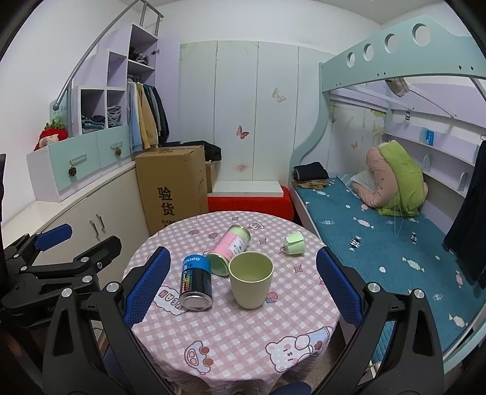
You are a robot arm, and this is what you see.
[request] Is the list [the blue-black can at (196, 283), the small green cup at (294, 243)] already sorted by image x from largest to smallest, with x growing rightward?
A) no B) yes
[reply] A
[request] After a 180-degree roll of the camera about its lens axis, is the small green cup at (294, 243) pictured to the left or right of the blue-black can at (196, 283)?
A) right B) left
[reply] B
